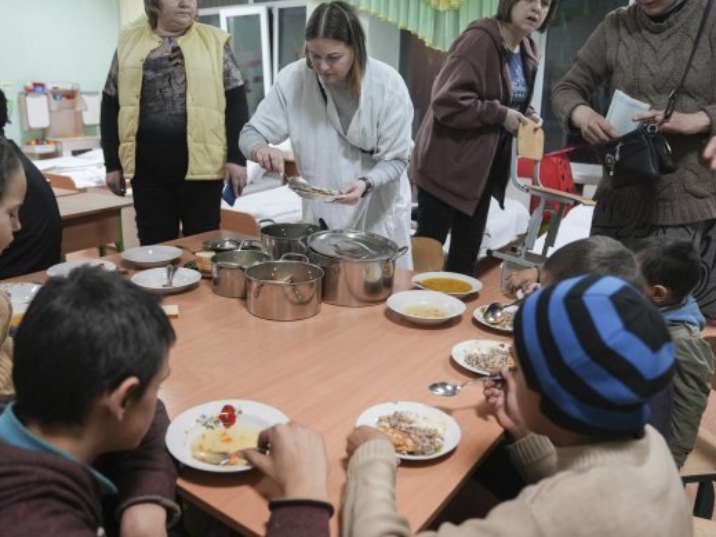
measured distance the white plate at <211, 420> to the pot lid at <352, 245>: 84 centimetres.
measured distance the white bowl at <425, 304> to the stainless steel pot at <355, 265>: 23 centimetres.
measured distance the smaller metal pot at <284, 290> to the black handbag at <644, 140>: 102 centimetres.
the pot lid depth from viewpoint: 227 centimetres.
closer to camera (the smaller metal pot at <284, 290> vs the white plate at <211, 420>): The white plate.
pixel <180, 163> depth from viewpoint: 286 centimetres.
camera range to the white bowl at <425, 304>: 214 centimetres.
